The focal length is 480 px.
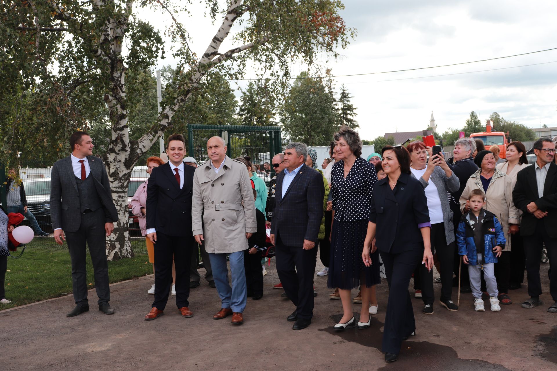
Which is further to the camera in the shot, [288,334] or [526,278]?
[526,278]

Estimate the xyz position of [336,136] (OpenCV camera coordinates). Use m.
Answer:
(0.63, -0.53, 5.16)

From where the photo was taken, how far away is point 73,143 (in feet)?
19.9

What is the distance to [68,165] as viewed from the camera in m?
6.04

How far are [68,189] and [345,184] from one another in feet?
11.4

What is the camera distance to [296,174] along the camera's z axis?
5.41 metres

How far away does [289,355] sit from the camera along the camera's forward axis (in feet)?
14.5

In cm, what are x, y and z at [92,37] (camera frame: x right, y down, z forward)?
(-330, -263, 845)

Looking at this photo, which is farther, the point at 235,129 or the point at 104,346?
the point at 235,129

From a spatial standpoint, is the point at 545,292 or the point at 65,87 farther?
the point at 65,87

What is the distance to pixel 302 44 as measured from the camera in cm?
1110

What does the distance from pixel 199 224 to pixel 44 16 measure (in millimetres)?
4773

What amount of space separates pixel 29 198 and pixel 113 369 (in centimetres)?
1030

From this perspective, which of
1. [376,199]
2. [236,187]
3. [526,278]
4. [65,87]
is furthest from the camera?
[65,87]

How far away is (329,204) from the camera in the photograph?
6.17 metres

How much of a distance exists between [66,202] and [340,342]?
3752mm

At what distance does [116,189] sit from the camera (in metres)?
9.88

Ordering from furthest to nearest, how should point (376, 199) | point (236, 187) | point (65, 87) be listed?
point (65, 87)
point (236, 187)
point (376, 199)

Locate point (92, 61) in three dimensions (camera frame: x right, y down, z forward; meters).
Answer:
(-3.56, -2.38, 9.11)

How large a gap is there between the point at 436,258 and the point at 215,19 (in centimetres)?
810

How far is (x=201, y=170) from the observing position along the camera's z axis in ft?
18.6

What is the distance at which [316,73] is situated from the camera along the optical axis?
1221 centimetres

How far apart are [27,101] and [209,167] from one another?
18.4 ft
